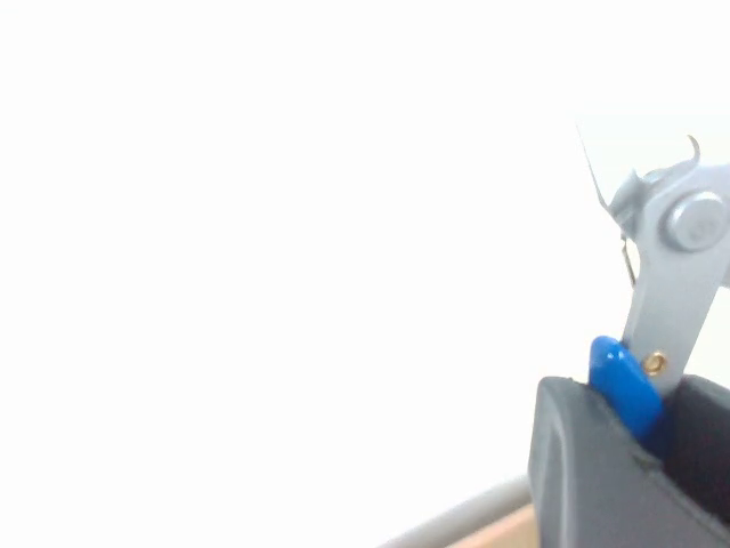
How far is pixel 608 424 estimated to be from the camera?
0.094 meters

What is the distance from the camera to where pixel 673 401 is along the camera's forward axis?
0.104 m

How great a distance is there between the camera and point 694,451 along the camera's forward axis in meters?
0.095

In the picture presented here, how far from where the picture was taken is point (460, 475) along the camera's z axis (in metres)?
0.408

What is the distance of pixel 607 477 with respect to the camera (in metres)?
0.080

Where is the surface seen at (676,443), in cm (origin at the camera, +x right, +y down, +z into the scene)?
(4.5, 2.3, 10.0)

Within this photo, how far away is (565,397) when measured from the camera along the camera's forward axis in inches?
4.04

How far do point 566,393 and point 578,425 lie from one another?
0.012 m

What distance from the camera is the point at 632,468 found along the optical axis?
82mm

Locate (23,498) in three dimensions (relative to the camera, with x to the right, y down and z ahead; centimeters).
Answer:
(-15.9, 10.1, 32.7)

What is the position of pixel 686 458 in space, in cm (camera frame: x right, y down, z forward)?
(4.5, 2.4, 9.7)

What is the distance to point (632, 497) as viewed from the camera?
0.247 ft

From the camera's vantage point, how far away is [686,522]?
2.77 inches
